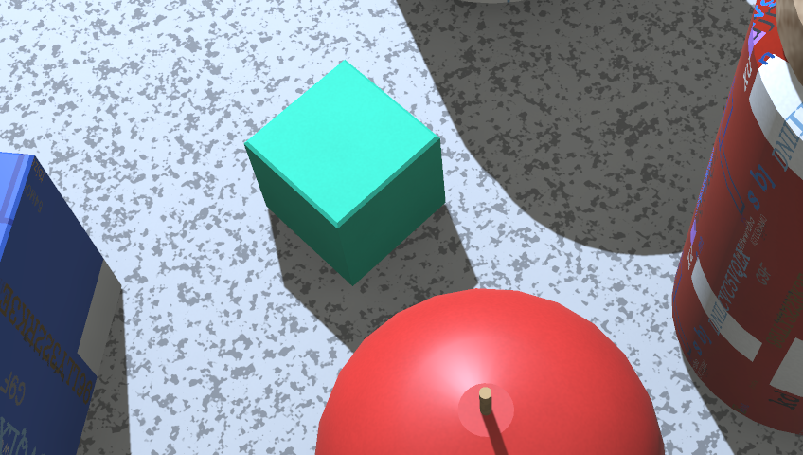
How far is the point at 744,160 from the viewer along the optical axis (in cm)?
24.0

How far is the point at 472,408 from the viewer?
0.824ft

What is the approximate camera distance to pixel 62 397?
0.317 m

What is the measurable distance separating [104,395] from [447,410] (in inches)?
5.01

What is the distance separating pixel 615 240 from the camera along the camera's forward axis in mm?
349

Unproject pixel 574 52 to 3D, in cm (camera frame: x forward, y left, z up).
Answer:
(38.0, -5.4, 5.5)

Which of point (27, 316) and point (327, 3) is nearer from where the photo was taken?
point (27, 316)

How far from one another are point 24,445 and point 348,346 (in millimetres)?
91

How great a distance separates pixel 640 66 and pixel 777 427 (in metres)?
0.122

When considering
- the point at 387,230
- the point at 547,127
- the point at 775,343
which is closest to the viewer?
the point at 775,343

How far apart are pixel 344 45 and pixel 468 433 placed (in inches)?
6.88

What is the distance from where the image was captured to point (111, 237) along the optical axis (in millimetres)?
362

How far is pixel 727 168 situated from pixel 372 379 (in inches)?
3.45

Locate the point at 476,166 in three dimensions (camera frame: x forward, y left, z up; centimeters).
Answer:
(36.4, -2.3, 1.8)

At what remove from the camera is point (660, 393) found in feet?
1.072

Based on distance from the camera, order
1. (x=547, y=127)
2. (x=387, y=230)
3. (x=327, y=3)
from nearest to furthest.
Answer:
(x=387, y=230)
(x=547, y=127)
(x=327, y=3)

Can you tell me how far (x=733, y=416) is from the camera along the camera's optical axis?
0.322m

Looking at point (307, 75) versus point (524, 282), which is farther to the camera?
point (307, 75)

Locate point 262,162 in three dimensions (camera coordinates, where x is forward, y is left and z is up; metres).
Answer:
(0.328, 0.038, 0.018)

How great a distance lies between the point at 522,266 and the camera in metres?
0.347

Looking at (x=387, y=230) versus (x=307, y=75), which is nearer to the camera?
(x=387, y=230)

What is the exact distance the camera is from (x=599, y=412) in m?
0.255
